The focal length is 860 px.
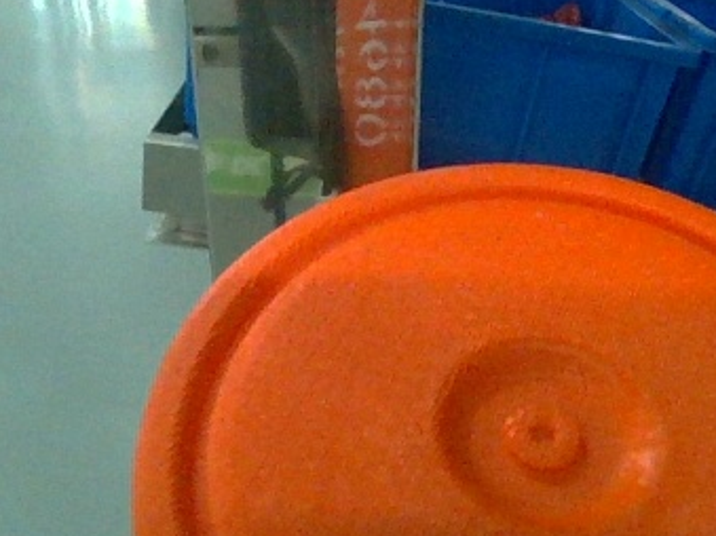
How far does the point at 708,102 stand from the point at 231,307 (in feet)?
2.774

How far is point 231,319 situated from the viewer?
67 mm

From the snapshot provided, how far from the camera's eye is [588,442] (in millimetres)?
67

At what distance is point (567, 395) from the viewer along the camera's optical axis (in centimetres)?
6.7

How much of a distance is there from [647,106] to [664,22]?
12.9cm

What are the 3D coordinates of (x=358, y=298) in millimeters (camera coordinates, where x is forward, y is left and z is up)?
(67, 0, -2)

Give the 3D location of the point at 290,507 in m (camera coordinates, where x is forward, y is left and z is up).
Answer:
(0.067, 0.005, -0.019)

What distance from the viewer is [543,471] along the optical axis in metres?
0.067

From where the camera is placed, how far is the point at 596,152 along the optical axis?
2.771 feet

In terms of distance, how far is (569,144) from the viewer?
840 millimetres

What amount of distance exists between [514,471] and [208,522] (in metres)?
0.025

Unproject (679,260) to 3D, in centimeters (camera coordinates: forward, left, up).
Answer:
(6.8, -2.6, 0.1)

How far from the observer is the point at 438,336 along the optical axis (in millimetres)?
67

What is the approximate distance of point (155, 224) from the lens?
85.8cm

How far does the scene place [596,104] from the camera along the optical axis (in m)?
0.818
